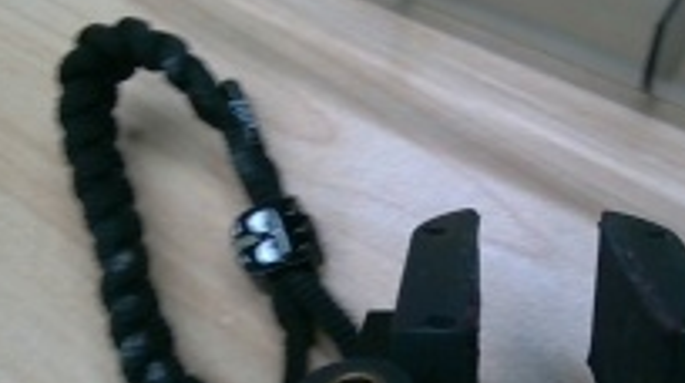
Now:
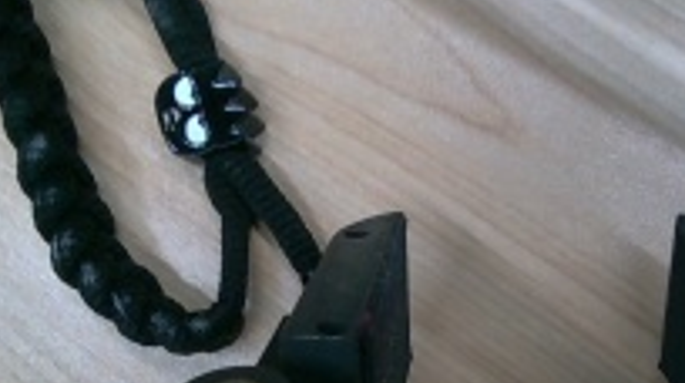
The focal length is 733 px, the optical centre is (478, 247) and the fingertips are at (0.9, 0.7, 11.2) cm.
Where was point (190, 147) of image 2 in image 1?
[261, 264]
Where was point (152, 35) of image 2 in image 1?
[232, 188]
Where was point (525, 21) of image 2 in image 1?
[555, 172]
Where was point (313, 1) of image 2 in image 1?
[372, 163]
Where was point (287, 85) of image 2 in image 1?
[347, 226]
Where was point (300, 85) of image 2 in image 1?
[359, 226]
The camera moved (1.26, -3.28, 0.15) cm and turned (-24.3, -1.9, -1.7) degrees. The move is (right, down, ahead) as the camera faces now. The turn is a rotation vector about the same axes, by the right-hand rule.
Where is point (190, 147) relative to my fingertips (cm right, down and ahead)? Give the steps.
In image 1: (261, 264)
Lens distortion: small
With the camera's turn undone = (261, 264) rotated by (24.3, 1.9, 1.7) degrees = (274, -69)
Parallax in y = -69 - 147 = -216 px
Pixels from centre = -69 - 247 = -316 px
Depth = (focal length · move down - pixels from centre · move ahead) / parallax = (733 · (-3.28) - (-316) · 0.15) / (-216) = (-2404.24 - (-47.4)) / (-216) = -2356.84 / (-216) = 10.9 cm
Right of the camera = (x - centre x) · depth / focal length = (190 - 478) · 10.9 / 733 = -4.3 cm
Down from the camera = (y - centre y) · depth / focal length = (147 - 247) · 10.9 / 733 = -1.5 cm
Offset = (right, down, depth) - fingertips = (-4.3, -1.5, 10.9) - (0.9, 0.7, 11.2) = (-5.2, -2.2, -0.3) cm
Between the fingers? no
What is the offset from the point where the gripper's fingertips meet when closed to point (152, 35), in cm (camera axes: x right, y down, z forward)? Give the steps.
In image 1: (232, 188)
Lens distortion: small
With the camera's turn undone = (232, 188) rotated by (24.3, 1.9, 1.7) degrees = (234, -163)
Parallax in y = -163 - 35 = -198 px
Pixels from centre = -163 - 247 = -410 px
Depth = (focal length · move down - pixels from centre · move ahead) / parallax = (733 · (-3.28) - (-410) · 0.15) / (-198) = (-2404.24 - (-61.5)) / (-198) = -2342.74 / (-198) = 11.8 cm
Right of the camera = (x - centre x) · depth / focal length = (152 - 478) · 11.8 / 733 = -5.2 cm
Down from the camera = (y - centre y) · depth / focal length = (35 - 247) · 11.8 / 733 = -3.4 cm
Offset = (right, down, depth) - fingertips = (-5.2, -3.4, 11.8) - (0.9, 0.7, 11.2) = (-6.1, -4.1, 0.6) cm
Between the fingers? no
